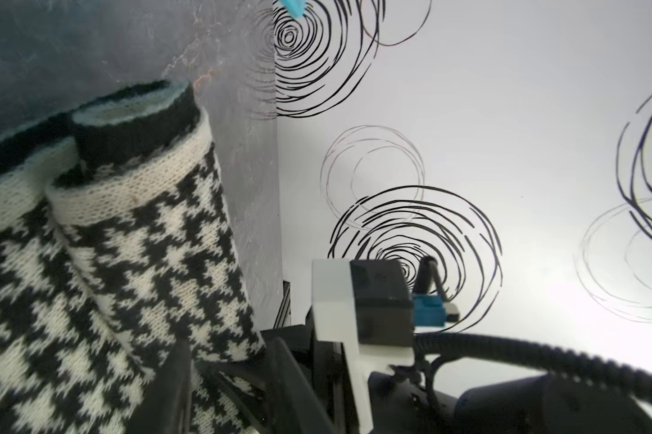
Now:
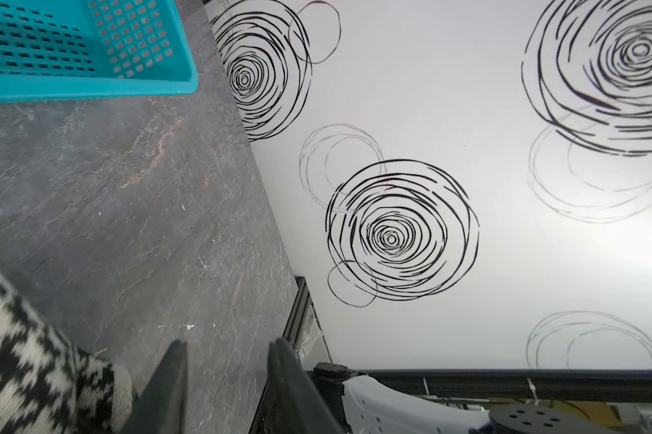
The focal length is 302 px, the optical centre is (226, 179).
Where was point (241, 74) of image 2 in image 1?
[286, 28]
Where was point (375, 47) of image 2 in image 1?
[462, 49]
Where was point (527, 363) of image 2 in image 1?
hidden
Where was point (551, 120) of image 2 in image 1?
[630, 198]
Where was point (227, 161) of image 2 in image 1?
[255, 134]
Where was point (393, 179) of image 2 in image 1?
[427, 209]
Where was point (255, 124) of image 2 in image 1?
[287, 97]
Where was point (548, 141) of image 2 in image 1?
[615, 221]
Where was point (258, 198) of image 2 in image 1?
[271, 188]
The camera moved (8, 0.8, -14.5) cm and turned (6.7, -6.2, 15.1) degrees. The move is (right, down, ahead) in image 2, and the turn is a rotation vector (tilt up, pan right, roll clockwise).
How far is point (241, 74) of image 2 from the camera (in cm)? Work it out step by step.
Same point in image 1: (286, 28)
Lens distortion: small, but non-square pixels can throw off triangulation
Depth by eye: about 77.5 cm
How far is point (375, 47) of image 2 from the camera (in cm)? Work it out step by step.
Same point in image 1: (462, 49)
Lens distortion: small, but non-square pixels can throw off triangulation
Depth by eye: about 64.6 cm
